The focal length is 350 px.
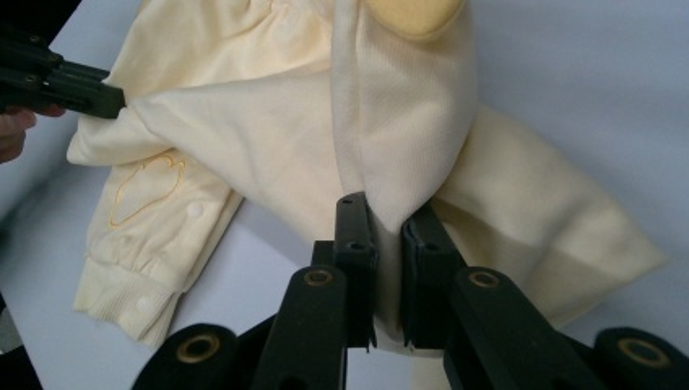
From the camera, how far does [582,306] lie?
3.80 inches

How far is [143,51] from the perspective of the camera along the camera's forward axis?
0.235 meters

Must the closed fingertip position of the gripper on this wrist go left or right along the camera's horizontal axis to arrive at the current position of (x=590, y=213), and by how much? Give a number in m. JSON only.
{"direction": "right", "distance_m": 0.058}

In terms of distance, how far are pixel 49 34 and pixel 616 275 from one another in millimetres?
661

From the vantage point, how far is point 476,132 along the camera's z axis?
106 millimetres

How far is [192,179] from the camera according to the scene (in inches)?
8.46

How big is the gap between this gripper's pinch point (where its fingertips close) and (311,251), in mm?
72

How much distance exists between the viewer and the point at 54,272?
27.6 centimetres

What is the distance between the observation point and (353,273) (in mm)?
75

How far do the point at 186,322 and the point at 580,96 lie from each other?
0.224 m

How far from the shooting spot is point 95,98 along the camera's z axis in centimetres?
22.7

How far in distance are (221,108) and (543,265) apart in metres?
0.150

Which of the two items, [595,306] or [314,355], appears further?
[595,306]

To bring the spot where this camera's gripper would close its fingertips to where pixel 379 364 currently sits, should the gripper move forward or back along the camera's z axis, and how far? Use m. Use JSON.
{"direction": "forward", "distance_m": 0.032}

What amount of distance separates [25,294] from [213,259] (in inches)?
8.08

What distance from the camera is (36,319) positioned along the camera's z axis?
267 mm

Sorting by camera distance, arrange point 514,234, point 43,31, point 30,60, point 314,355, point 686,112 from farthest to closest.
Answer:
1. point 43,31
2. point 30,60
3. point 686,112
4. point 514,234
5. point 314,355

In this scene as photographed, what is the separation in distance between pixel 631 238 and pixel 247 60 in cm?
22.1

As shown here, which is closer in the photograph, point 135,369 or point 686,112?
point 686,112

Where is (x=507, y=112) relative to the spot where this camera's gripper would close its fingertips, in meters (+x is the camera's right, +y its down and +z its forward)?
(0.063, -0.043, 0.042)

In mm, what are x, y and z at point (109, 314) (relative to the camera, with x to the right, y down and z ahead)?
(-144, 74, 216)

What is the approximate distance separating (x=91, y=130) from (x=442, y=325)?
26.1 centimetres

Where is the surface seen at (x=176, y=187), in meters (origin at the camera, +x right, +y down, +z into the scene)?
(-0.103, -0.004, 0.217)

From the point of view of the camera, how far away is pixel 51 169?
334 mm

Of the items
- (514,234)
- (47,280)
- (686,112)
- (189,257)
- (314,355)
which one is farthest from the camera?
(47,280)

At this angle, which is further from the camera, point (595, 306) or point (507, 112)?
point (507, 112)

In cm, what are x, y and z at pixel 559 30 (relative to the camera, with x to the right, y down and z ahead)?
(9.7, -7.4, 15.7)
